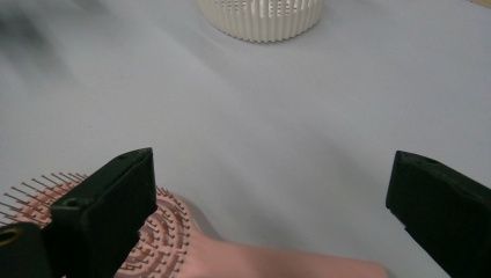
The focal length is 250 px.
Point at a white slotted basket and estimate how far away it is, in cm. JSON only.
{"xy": [256, 20], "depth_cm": 23.3}
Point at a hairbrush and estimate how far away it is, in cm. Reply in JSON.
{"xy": [174, 253], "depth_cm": 14.8}
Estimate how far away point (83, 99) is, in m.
0.238
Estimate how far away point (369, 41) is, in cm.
24.8
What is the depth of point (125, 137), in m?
0.211
